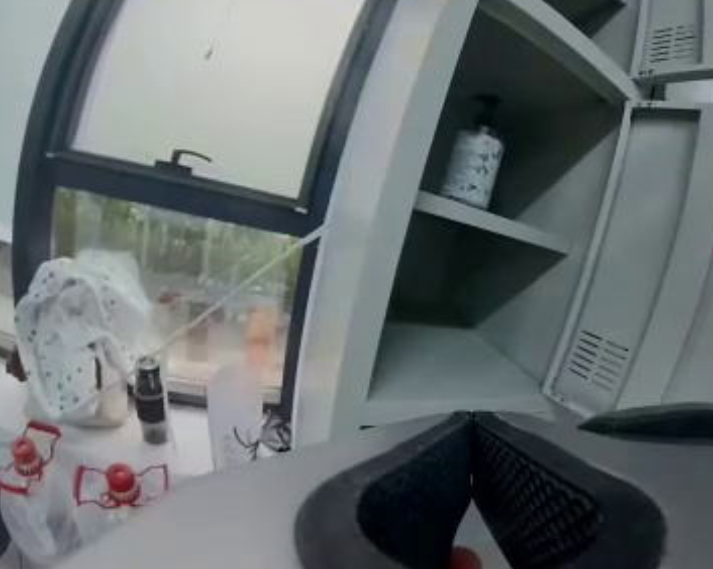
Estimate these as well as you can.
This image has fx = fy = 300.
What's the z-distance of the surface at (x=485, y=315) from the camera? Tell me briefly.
Looks like 53.7cm.
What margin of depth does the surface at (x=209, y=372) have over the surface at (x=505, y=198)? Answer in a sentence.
The surface at (x=209, y=372) is 55.0cm farther back.
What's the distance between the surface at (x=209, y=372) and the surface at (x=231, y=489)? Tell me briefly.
~113.6cm
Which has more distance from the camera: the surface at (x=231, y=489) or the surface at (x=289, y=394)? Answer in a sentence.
The farther one is the surface at (x=289, y=394).
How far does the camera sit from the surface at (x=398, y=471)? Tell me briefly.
Estimated at 7.3cm.
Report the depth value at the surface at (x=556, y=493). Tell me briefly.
Approximately 5.6cm.
